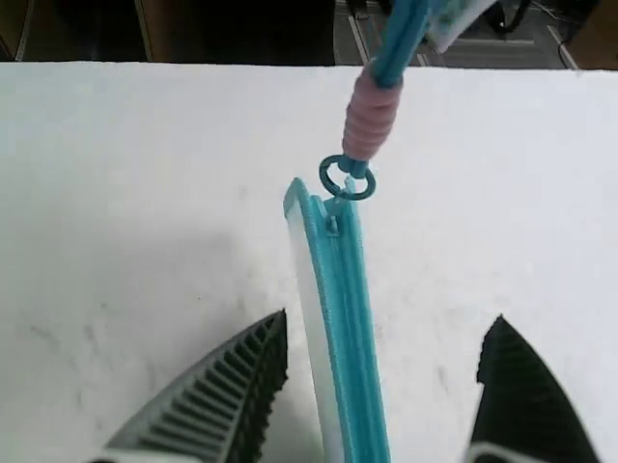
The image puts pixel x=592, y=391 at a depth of 13.5 inches.
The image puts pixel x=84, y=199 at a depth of 13.6 inches.
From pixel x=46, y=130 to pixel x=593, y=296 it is 18.8 inches.
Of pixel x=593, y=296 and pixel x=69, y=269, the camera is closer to pixel x=69, y=269.
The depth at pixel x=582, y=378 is 13.6 inches.
